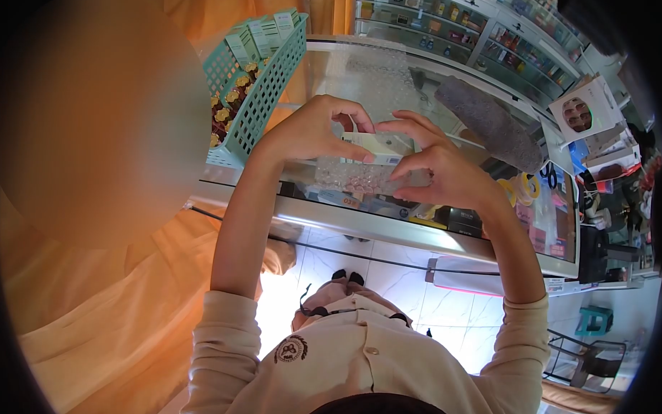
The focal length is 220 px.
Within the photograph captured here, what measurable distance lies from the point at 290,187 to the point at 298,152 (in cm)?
15.8

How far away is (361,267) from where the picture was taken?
1.237 metres

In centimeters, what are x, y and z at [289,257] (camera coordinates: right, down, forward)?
(-22.8, 27.4, 116.7)

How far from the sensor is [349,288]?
1.177 metres

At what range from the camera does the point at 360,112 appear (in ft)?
0.803

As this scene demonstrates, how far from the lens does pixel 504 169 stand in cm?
60.8

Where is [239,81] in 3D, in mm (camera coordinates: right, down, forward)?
(-133, -184, 262)

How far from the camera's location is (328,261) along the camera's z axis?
4.143 feet

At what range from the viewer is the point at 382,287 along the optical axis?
3.936 feet

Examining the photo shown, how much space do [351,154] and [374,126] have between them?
0.174 ft

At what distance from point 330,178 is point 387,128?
0.310 ft

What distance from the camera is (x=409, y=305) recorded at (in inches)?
45.53

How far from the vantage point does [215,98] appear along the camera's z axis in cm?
25.6

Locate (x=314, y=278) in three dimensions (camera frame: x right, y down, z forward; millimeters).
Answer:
(-93, 406, 1217)

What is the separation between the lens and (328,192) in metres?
0.334
